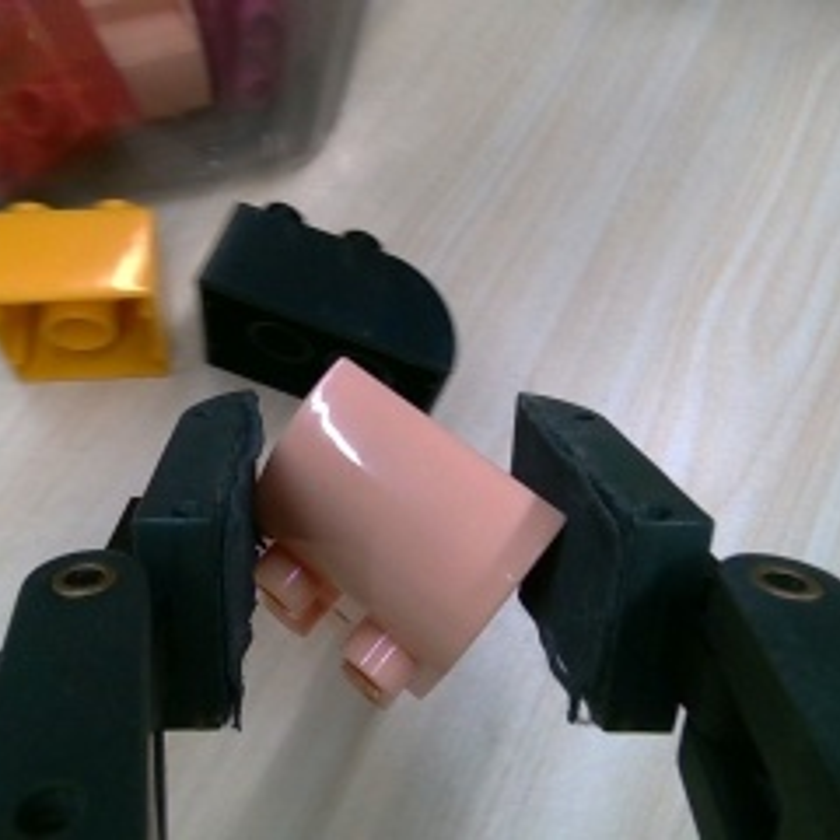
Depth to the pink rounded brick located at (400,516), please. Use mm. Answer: around 90 millimetres
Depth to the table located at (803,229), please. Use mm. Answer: around 189 millimetres
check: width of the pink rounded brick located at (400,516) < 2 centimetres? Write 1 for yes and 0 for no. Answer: 0
